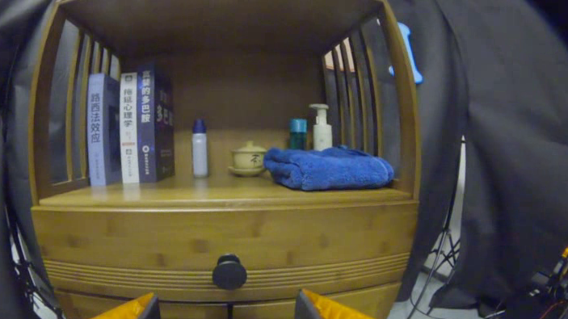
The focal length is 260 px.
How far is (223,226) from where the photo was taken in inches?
11.12

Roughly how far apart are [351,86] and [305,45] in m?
0.174

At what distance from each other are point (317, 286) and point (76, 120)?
0.496m

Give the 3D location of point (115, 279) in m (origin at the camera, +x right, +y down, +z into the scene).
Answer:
(-0.205, 0.167, 0.247)

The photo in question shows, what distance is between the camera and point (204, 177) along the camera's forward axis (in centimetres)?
53.5

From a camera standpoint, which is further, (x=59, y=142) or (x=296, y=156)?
(x=59, y=142)

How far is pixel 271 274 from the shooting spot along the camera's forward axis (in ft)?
0.970

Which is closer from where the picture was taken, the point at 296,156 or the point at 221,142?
the point at 296,156

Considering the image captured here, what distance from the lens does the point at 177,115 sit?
2.017 ft

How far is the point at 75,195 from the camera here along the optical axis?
29.1 cm

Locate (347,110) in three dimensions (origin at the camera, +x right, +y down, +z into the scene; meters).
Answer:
(0.151, -0.134, 0.603)

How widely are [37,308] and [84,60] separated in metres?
0.991

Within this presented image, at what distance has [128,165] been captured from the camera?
1.433ft

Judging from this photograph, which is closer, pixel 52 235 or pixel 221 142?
pixel 52 235

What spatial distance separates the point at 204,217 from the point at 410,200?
0.940ft

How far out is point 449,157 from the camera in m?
0.900

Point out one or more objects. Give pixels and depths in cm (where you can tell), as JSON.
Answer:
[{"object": "round black knob", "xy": [229, 272], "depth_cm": 24.8}, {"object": "countertop", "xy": [190, 194]}, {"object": "teal container", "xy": [298, 134], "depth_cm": 60.7}, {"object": "small white bottle", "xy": [199, 149], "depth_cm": 52.9}, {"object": "lidded cup", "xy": [248, 159], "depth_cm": 54.4}, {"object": "folded blue towel", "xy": [329, 168], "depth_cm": 36.8}]

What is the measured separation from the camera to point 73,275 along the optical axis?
0.230 m
